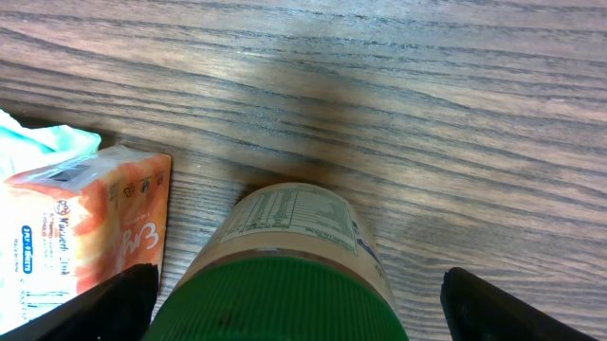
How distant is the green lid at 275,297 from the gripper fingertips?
I'd put it at 35 mm.
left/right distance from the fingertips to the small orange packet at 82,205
Around 60 mm to the left.
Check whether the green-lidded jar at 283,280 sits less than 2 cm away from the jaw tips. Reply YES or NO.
NO
